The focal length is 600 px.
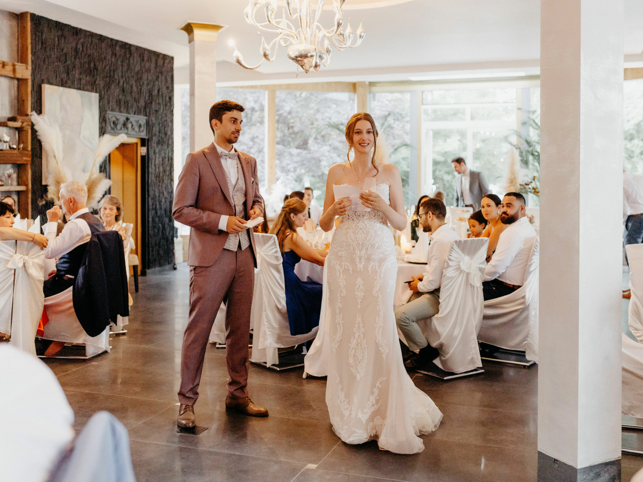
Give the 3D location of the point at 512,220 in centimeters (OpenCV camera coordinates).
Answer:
(158, -17, 497)

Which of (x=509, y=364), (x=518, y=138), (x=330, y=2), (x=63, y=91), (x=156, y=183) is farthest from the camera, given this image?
(x=518, y=138)

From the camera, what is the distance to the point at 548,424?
2.57m

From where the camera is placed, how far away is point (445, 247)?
444cm

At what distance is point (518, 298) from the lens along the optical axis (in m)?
4.79

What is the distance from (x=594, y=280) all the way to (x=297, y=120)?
11.4m

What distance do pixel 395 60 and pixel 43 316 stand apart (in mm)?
7235

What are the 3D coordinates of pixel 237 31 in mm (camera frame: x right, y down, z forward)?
(-1112, -2776, 7989)

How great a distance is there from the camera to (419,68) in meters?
10.7

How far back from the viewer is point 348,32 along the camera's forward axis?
18.2 ft

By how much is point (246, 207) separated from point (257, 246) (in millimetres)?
1260

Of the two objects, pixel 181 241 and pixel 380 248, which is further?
pixel 181 241

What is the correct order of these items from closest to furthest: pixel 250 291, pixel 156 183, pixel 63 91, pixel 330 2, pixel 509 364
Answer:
pixel 250 291 → pixel 509 364 → pixel 330 2 → pixel 63 91 → pixel 156 183

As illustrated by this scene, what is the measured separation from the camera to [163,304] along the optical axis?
25.0 ft

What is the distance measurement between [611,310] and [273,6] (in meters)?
3.64

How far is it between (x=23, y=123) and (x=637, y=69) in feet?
35.0

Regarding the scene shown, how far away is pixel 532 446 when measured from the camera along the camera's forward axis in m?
3.16

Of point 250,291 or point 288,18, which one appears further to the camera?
point 288,18

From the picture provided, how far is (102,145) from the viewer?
814cm

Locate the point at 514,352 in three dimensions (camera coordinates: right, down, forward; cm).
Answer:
(168, 97, 523)

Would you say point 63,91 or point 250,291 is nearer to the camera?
point 250,291

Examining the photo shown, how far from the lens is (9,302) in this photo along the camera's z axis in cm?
478

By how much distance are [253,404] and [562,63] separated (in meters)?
2.54
